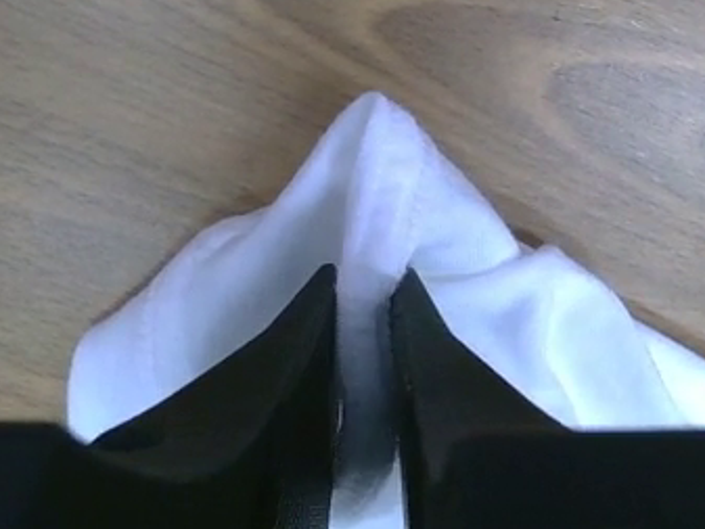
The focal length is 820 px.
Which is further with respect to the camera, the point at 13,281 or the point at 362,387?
the point at 13,281

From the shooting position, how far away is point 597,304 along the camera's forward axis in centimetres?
16.3

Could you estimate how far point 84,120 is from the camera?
0.15 metres

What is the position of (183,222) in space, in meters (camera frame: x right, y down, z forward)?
(-0.033, -0.008, 0.162)

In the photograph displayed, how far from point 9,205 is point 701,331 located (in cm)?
14.4

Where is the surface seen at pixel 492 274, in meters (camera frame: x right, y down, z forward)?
(0.028, 0.002, 0.160)

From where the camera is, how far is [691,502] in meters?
0.03

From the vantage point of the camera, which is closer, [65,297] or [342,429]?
[342,429]

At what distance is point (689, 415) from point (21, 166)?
0.14m

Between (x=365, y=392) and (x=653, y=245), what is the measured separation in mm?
71

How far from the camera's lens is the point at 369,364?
141 mm

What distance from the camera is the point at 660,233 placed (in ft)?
0.55

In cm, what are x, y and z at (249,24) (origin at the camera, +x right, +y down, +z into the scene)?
(-1.9, -4.5, 15.0)

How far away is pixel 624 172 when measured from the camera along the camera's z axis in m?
0.16

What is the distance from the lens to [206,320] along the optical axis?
0.518 ft

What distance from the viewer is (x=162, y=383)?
16.3 centimetres

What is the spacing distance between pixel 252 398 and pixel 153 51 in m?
0.09

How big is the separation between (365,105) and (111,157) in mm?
49

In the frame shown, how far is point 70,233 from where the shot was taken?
16.2 cm

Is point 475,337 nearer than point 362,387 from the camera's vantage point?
No

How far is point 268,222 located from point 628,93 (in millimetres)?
75
